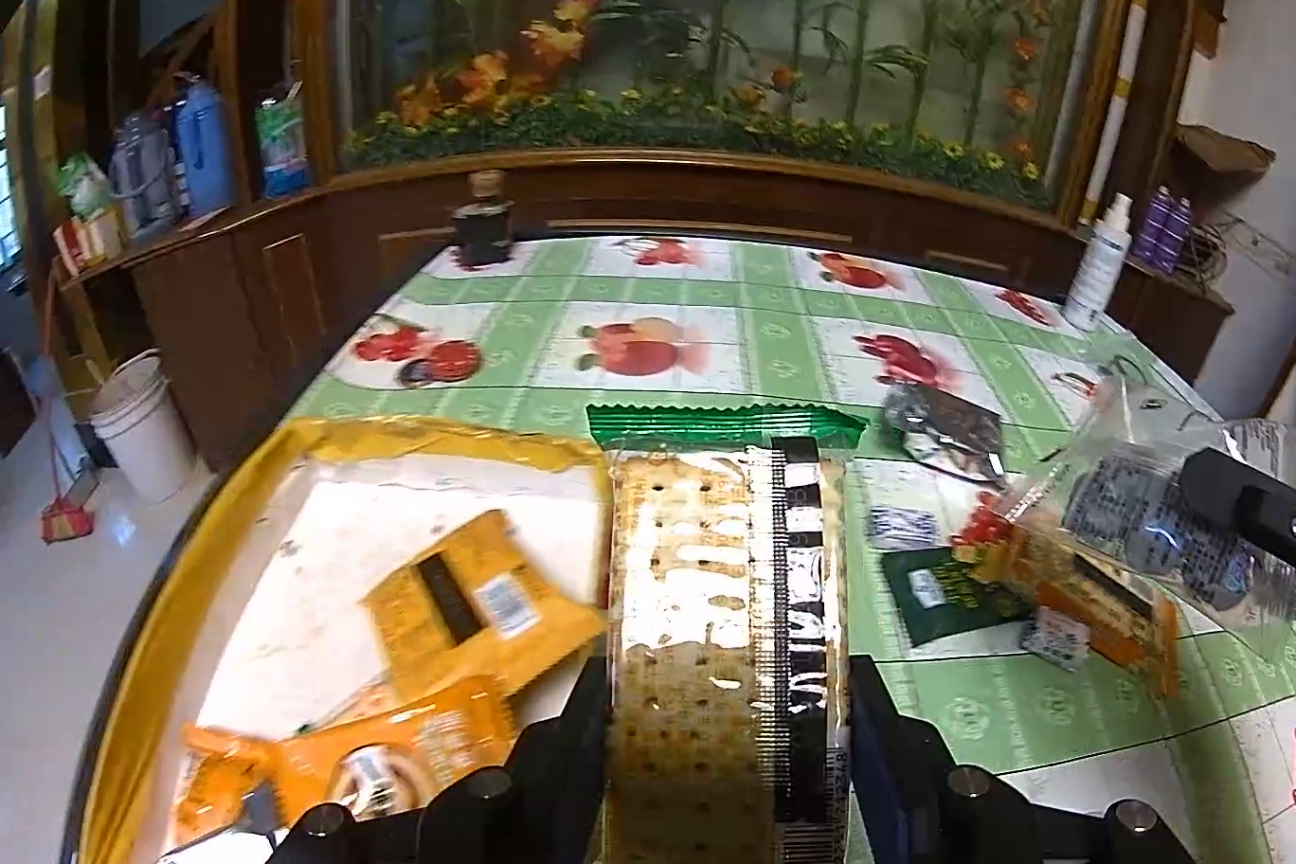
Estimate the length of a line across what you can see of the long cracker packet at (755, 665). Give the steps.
Real span: about 4.3 cm
Endpoints: (610, 665), (846, 665)
Apparent span = 846 - 610 = 236 px
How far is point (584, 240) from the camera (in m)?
0.558
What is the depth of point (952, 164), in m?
1.116
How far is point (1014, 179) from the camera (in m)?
1.119
